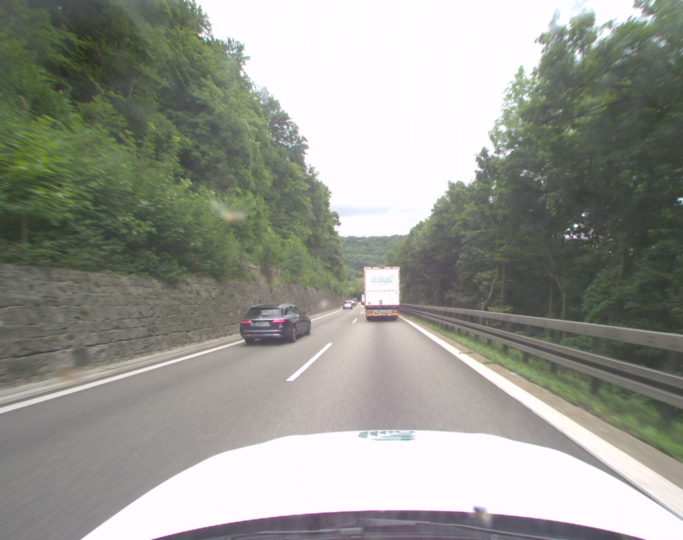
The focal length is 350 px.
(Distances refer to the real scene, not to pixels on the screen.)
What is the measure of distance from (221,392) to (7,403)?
332 cm

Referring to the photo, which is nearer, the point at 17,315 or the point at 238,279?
the point at 17,315

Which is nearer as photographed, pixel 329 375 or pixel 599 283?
pixel 329 375

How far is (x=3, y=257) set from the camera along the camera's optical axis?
8.05 meters

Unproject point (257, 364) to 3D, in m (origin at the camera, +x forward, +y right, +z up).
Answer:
(8.95, -2.06, -2.39)

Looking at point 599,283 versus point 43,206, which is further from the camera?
point 599,283

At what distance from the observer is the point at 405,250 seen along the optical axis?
6080 centimetres

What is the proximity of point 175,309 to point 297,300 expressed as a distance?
19.0 metres

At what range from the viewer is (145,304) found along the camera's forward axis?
37.0 ft

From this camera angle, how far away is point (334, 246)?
72983mm

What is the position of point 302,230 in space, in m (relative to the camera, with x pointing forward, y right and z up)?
(55.72, -5.68, 5.92)

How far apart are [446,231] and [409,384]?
2385cm

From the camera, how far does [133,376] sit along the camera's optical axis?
8044mm

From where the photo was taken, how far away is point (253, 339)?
1143 cm

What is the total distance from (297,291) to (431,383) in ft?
89.5

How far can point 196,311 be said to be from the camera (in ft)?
46.1

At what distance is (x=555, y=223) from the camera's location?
17.2m

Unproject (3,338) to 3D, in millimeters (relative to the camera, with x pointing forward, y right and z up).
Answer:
(7152, -6158, -1288)

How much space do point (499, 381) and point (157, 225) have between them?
1126 centimetres

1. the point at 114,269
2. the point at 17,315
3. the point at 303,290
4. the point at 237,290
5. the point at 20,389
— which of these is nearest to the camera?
the point at 20,389

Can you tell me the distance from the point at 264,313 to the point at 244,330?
779mm

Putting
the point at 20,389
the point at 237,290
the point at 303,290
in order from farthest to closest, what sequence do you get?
the point at 303,290
the point at 237,290
the point at 20,389

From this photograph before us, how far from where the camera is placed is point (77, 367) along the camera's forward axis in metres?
8.34
